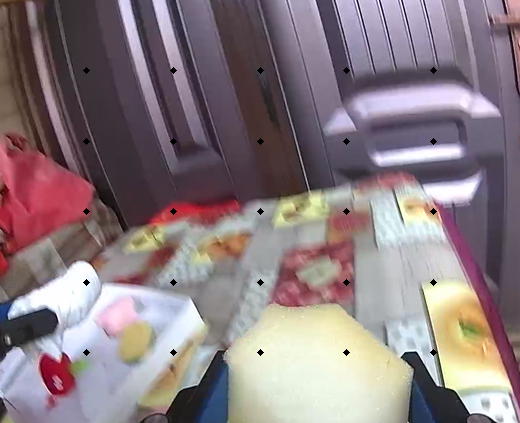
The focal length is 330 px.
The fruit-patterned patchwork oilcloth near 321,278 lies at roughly 46.0 centimeters from the camera.
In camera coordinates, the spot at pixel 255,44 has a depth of 75.3 centimeters.
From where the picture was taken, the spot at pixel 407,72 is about 78.4 centimeters away.
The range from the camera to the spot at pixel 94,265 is 81.0 centimeters.
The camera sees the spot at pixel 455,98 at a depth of 76.3 centimeters.
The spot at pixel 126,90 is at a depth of 106.2 centimeters.
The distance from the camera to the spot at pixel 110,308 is 49.4 centimeters.
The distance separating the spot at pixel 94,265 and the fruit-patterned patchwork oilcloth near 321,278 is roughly 64.4 centimeters.
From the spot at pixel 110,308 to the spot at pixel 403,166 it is 82.2 centimeters.
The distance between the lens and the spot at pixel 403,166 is 89.3 centimeters.
